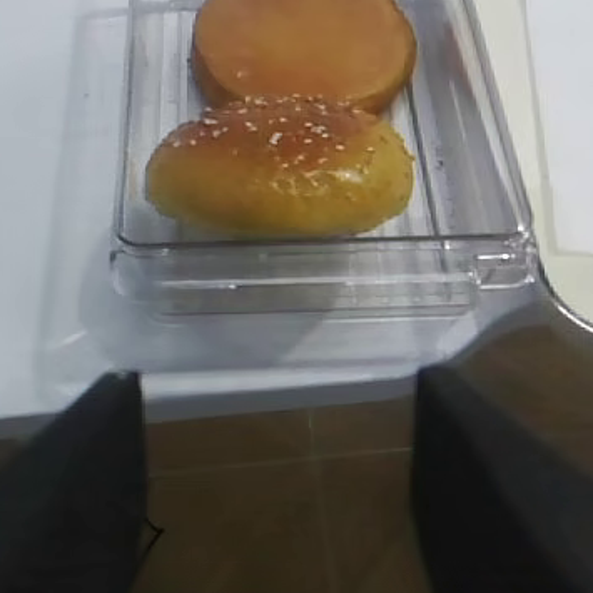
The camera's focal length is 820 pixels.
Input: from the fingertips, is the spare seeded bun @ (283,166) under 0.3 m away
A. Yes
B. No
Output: A. Yes
